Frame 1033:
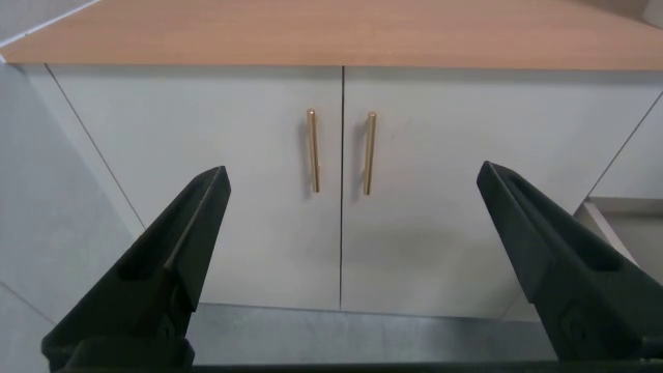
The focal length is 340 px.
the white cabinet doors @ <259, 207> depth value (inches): 23
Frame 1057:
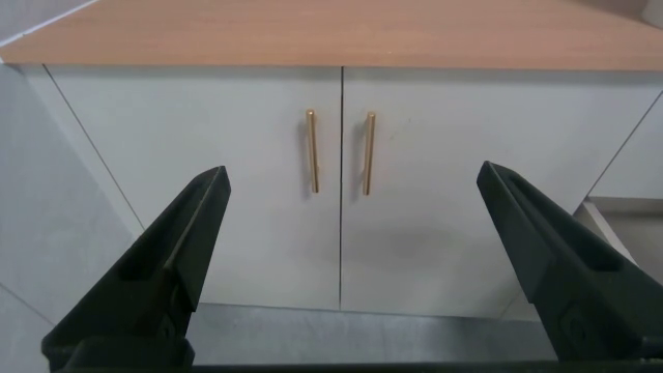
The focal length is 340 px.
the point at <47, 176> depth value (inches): 18
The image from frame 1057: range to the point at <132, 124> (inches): 18
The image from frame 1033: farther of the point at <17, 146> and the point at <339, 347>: point at <339, 347>
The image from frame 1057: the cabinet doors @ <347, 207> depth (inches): 22
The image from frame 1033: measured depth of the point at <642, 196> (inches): 21
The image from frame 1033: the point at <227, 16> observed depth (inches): 18
